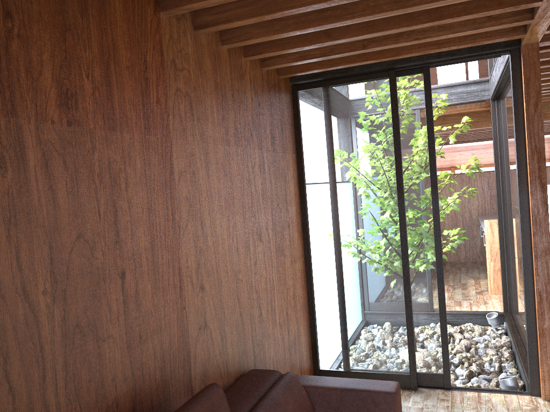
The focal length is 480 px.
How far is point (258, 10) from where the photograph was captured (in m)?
2.16

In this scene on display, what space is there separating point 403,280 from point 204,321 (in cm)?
169

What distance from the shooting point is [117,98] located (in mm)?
1725

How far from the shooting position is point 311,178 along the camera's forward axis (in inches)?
141

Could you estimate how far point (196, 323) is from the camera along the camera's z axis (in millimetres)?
2134

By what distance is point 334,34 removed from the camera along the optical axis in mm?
2607

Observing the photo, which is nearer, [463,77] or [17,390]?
[17,390]

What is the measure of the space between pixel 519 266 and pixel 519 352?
0.70 m

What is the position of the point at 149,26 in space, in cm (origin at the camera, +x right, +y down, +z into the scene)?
(-54, -74, 193)

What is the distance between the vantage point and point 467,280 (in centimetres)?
684

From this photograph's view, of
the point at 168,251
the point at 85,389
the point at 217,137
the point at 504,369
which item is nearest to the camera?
the point at 85,389

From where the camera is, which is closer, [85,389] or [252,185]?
[85,389]

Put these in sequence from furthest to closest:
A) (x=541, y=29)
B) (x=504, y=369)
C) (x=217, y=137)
1. (x=504, y=369)
2. (x=541, y=29)
3. (x=217, y=137)

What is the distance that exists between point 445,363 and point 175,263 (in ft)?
7.46

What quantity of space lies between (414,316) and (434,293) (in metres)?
0.22

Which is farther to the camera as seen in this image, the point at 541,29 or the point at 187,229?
the point at 541,29

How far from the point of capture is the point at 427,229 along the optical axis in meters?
3.36

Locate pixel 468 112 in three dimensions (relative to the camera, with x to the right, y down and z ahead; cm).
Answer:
(244, -126, 624)

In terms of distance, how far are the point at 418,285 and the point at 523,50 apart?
5.57 feet

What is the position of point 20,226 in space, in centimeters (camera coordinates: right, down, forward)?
(-72, 5, 131)

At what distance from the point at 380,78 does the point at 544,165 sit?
1219 millimetres

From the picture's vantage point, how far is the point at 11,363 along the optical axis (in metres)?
1.26

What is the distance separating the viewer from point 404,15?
8.12 ft
